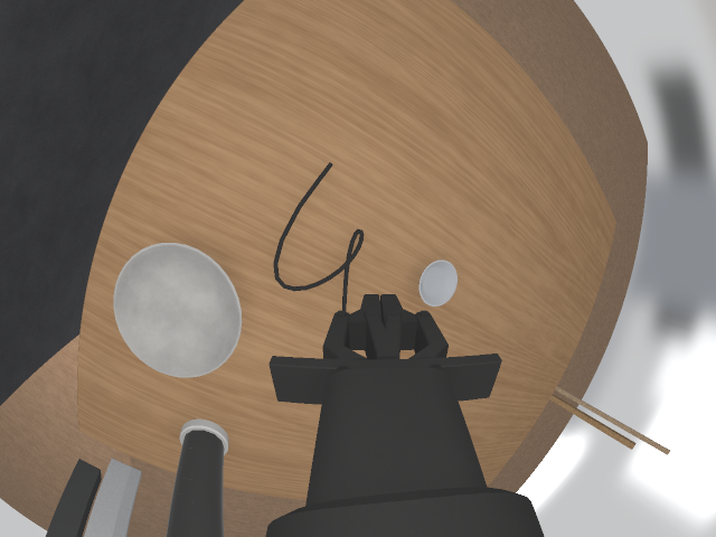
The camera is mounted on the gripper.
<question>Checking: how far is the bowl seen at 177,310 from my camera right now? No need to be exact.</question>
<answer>I'd say 34 cm.</answer>
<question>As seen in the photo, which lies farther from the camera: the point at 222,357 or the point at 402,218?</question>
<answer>The point at 402,218 lies farther out.</answer>
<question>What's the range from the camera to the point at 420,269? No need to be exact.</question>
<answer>46 cm from the camera.</answer>
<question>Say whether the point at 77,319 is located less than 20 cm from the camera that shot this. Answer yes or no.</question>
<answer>No</answer>
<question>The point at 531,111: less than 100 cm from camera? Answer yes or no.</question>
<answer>Yes</answer>
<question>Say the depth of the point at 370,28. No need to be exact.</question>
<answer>Around 35 cm.</answer>
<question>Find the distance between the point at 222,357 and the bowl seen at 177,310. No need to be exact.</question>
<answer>It's about 10 cm.</answer>
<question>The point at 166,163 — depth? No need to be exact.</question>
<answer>30 cm from the camera.</answer>
